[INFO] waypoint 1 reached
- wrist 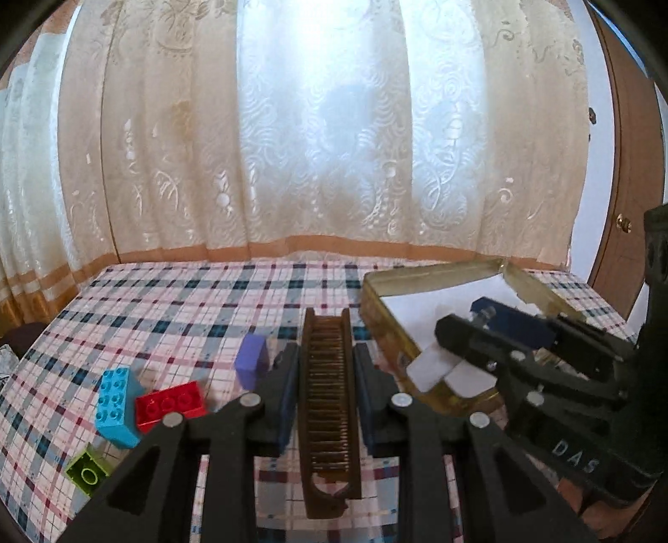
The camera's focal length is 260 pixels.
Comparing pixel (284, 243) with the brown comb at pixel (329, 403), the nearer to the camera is the brown comb at pixel (329, 403).
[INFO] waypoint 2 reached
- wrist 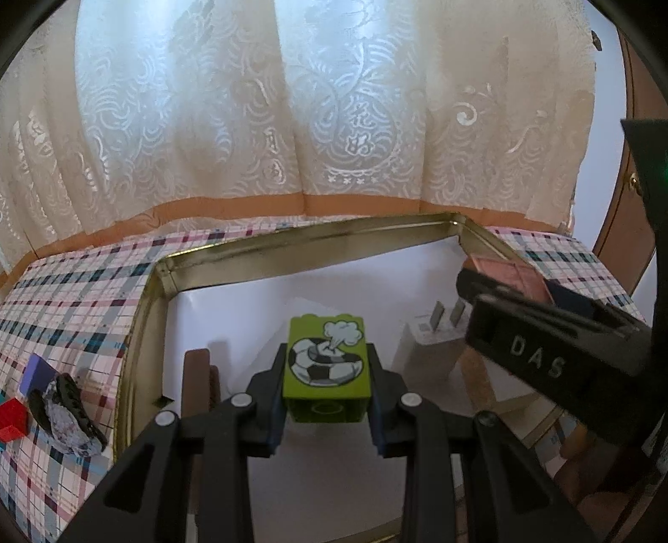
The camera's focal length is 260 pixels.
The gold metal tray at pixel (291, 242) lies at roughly 21 cm from the camera.
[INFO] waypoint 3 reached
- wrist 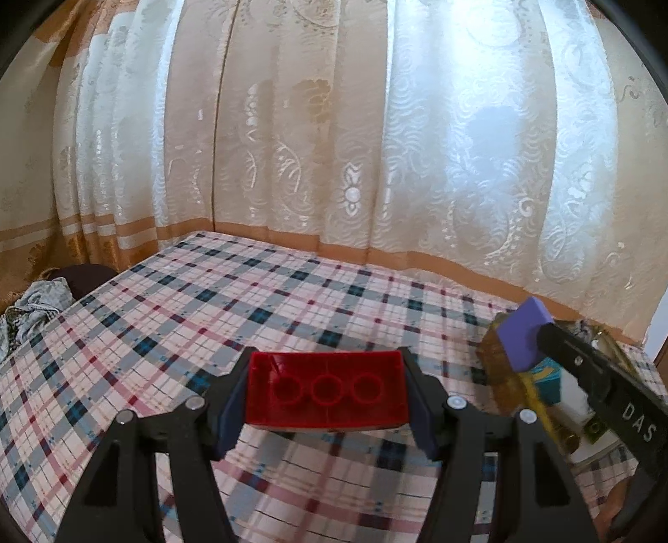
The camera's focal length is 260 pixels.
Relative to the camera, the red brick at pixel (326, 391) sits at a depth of 9 cm.
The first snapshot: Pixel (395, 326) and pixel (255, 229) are 29 cm apart.
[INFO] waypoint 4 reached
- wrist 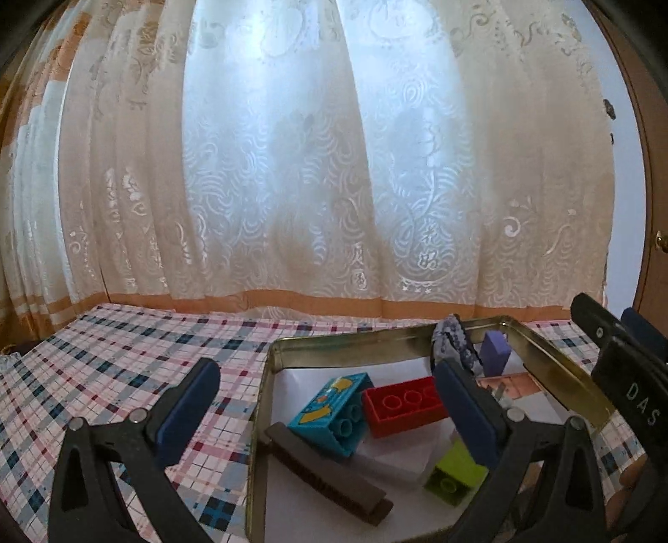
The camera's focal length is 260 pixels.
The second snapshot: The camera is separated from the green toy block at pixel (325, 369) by 9 cm.
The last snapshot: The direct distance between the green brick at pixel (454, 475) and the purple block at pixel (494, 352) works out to 15 cm.
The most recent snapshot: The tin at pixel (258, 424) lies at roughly 14 cm from the camera.
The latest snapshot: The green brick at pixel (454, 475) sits 10 cm from the camera.
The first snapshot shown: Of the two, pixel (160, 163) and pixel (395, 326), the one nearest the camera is pixel (395, 326).
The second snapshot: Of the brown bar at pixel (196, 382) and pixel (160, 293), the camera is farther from pixel (160, 293).
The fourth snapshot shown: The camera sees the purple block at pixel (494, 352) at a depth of 22 cm.
